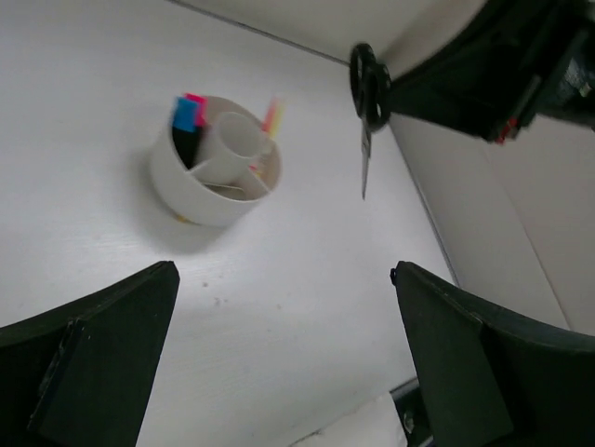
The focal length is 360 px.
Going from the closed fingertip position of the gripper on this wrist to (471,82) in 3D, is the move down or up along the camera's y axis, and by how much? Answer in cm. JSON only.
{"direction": "up", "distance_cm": 11.6}

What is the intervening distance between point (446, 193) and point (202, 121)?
2.157 feet

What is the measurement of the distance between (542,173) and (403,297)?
0.753 metres

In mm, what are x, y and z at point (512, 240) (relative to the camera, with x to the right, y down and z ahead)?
(457, 26, 776)

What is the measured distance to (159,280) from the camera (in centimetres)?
13.1

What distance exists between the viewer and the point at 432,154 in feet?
2.958

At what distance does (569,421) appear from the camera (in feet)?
0.193

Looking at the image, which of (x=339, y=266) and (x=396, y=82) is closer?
(x=396, y=82)

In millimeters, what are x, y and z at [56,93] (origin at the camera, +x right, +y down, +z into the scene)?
(-288, -159, 424)

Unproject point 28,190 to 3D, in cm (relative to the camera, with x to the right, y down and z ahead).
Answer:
(-27.8, -3.9, 36.8)

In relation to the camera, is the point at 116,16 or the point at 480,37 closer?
the point at 480,37

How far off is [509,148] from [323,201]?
1.466 feet

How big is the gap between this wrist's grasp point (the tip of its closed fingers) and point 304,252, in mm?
410

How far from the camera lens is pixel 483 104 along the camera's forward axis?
258 mm

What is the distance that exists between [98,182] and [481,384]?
437mm

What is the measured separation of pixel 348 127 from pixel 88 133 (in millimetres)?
504

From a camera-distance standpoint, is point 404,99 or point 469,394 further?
point 404,99

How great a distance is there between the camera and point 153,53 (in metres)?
0.536

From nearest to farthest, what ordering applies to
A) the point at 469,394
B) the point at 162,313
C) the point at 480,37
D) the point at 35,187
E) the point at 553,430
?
the point at 553,430 < the point at 469,394 < the point at 162,313 < the point at 480,37 < the point at 35,187

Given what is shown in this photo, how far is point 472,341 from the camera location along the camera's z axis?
0.278 feet

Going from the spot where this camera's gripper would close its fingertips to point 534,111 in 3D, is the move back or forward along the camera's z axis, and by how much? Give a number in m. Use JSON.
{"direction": "forward", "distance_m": 0.096}

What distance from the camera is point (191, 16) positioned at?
618 mm

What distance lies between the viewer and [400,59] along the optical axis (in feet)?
3.168

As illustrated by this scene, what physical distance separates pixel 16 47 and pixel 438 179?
32.47 inches

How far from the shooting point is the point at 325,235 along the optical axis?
23.74 inches

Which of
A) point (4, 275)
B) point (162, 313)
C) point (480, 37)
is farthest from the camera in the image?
point (4, 275)

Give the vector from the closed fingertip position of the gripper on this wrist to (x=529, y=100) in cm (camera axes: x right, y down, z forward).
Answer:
(16.1, -10.3, 9.4)
